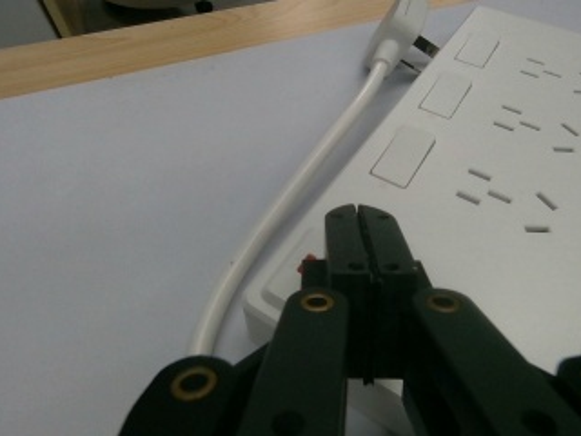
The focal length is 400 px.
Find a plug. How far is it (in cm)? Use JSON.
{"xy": [402, 22], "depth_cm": 19.2}
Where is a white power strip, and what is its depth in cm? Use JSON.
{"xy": [485, 162], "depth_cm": 14.3}
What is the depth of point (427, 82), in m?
0.172
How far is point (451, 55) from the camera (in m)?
0.185
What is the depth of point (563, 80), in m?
0.177
